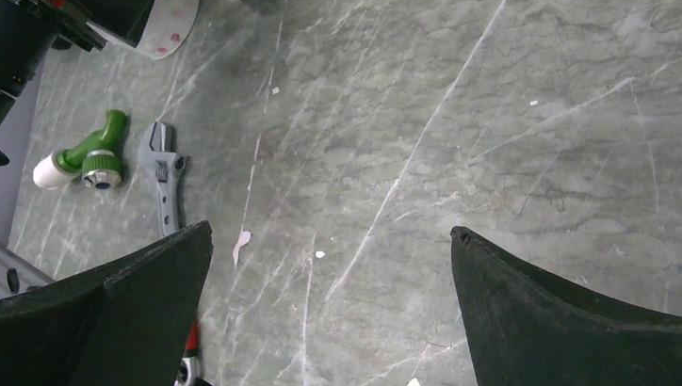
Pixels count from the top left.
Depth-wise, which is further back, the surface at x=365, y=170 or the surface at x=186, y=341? The surface at x=365, y=170
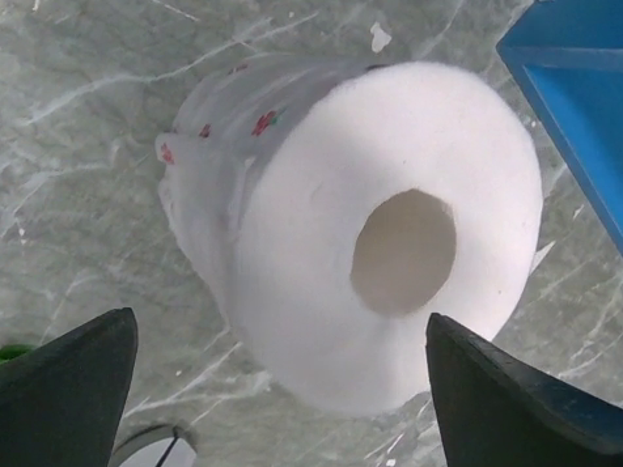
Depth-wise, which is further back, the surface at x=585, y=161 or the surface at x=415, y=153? The surface at x=585, y=161
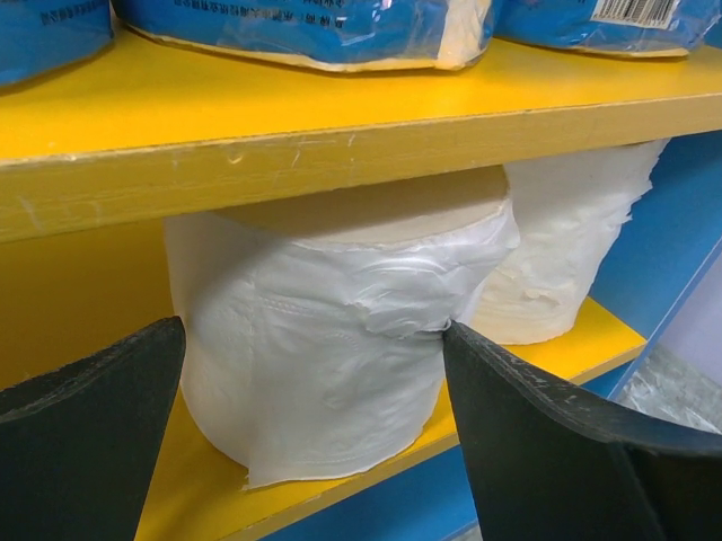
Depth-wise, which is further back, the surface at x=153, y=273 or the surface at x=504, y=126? The surface at x=153, y=273
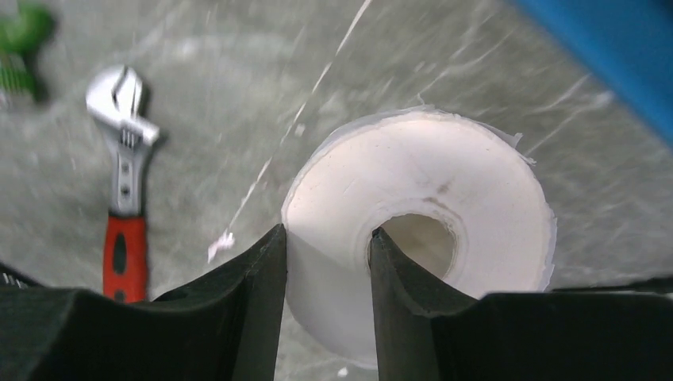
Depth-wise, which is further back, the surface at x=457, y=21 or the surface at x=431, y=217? The surface at x=457, y=21
